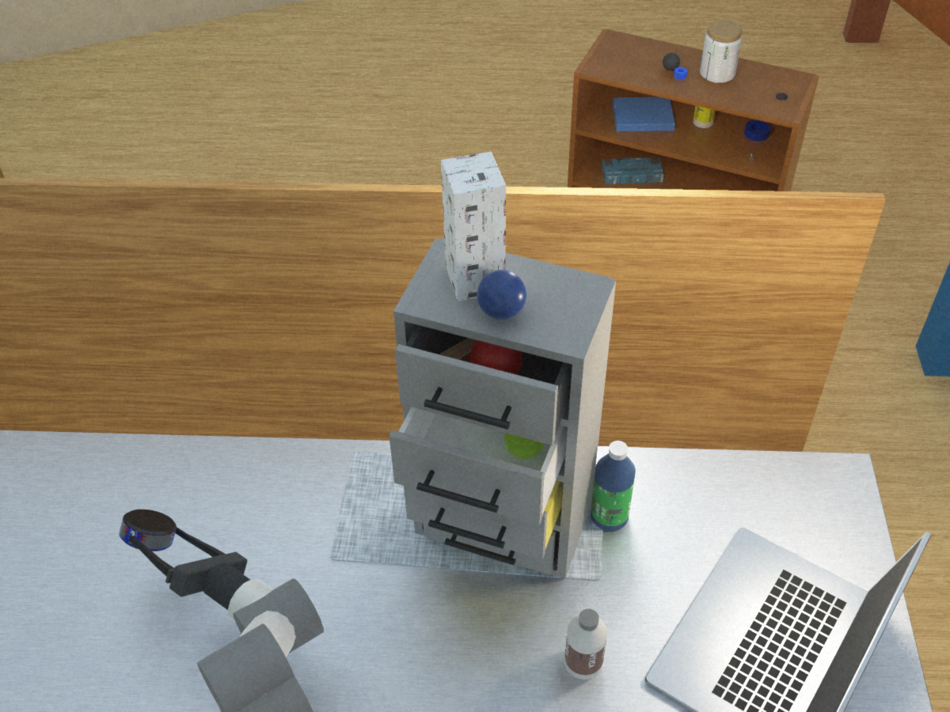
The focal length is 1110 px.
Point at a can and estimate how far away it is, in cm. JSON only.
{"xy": [148, 528], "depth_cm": 174.6}
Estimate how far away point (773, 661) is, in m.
1.736
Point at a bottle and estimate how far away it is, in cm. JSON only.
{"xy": [585, 645], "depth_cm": 166.2}
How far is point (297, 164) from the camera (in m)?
3.602
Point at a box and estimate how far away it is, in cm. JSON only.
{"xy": [473, 221], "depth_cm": 142.8}
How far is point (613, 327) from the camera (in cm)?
227.8
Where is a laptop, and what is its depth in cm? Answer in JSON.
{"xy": [776, 632], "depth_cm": 177.0}
